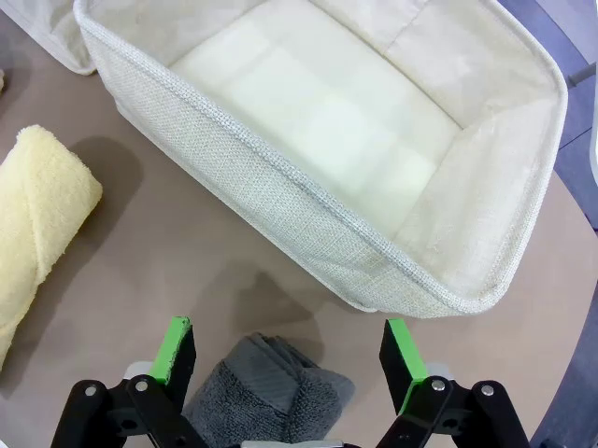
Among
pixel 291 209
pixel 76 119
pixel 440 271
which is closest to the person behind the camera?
pixel 291 209

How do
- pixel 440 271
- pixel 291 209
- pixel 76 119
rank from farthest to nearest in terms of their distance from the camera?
pixel 76 119, pixel 440 271, pixel 291 209

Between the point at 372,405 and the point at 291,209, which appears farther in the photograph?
the point at 372,405

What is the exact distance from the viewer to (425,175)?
0.890 ft

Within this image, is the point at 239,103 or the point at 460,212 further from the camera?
the point at 239,103

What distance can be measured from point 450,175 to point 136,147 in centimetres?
24.7

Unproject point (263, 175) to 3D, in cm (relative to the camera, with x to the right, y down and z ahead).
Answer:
(-1.6, -2.3, 14.0)

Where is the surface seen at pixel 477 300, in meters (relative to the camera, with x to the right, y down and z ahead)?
(0.084, 0.033, 0.140)

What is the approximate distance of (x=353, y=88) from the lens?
26.8 cm

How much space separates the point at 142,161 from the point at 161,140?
0.037 metres

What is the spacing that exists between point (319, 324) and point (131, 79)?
0.199 meters

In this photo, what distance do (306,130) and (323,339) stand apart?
0.527ft

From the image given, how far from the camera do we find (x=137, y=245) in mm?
218

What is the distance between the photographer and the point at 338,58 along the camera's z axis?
269 mm

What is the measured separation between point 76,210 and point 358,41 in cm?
27.5

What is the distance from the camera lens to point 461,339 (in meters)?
0.260

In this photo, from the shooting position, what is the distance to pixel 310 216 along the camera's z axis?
14.5 cm

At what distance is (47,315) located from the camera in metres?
0.197

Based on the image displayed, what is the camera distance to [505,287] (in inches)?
5.60

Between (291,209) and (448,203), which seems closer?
(291,209)

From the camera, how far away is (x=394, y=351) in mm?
113

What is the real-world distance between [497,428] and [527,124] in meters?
0.217

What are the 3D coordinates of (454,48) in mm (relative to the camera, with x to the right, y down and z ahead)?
(136, -162, 242)
